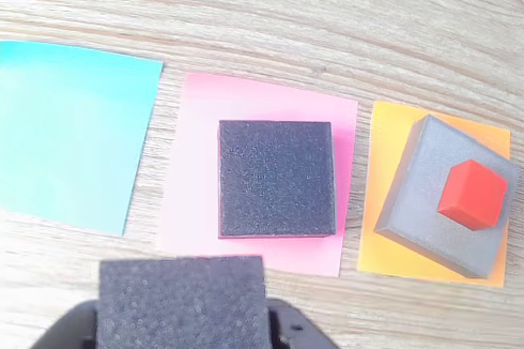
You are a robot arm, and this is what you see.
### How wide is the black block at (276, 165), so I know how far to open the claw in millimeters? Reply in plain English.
The width of the black block at (276, 165) is 69 mm.

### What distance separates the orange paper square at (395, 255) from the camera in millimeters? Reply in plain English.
The orange paper square at (395, 255) is at a depth of 294 mm.

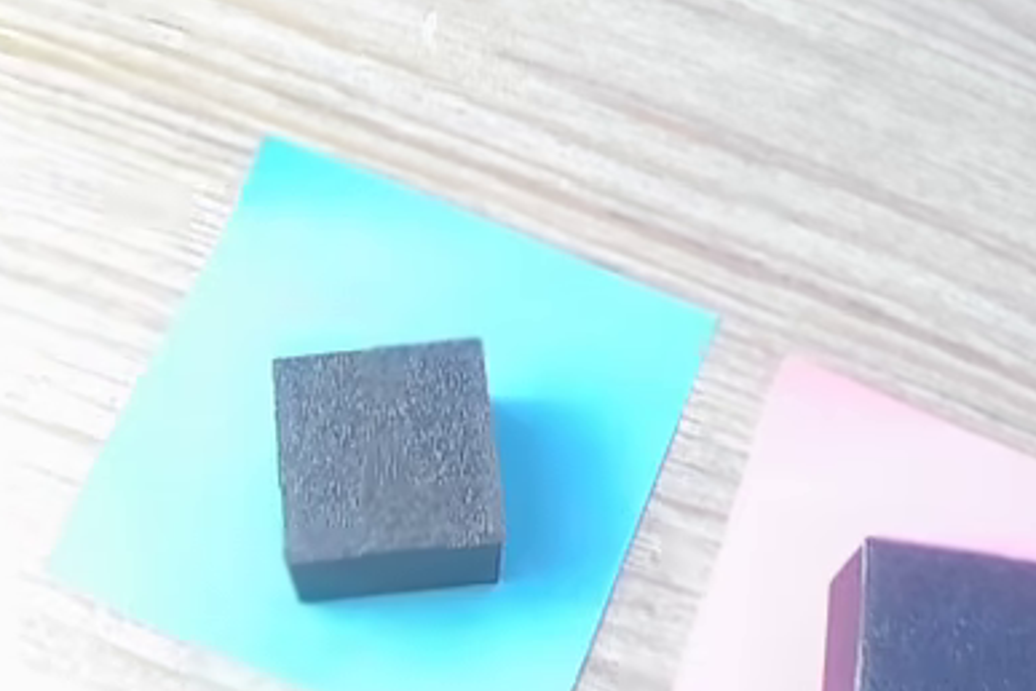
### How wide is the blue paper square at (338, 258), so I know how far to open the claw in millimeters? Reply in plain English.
The width of the blue paper square at (338, 258) is 119 mm.

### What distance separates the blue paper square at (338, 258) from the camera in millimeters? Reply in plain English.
The blue paper square at (338, 258) is at a depth of 293 mm.

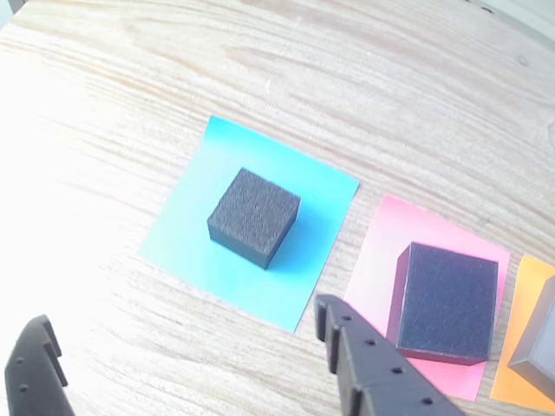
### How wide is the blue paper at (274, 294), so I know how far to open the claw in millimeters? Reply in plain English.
The width of the blue paper at (274, 294) is 141 mm.

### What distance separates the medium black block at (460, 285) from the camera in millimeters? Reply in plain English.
The medium black block at (460, 285) is at a depth of 274 mm.

